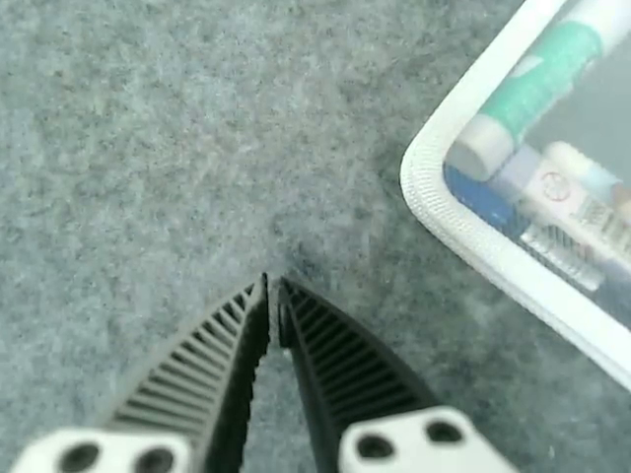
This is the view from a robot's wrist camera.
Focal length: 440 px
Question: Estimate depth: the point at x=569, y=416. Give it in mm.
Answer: I'd estimate 144 millimetres.

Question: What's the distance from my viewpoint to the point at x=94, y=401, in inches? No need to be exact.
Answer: The point at x=94, y=401 sits about 6 inches away.

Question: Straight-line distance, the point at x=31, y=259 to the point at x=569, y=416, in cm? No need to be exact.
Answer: Roughly 19 centimetres in a straight line.

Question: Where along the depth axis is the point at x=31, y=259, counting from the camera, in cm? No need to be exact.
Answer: Roughly 16 centimetres from the viewpoint.

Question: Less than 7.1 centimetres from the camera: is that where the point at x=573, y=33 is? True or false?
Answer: False

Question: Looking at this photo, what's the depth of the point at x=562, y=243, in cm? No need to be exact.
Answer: Roughly 15 centimetres.

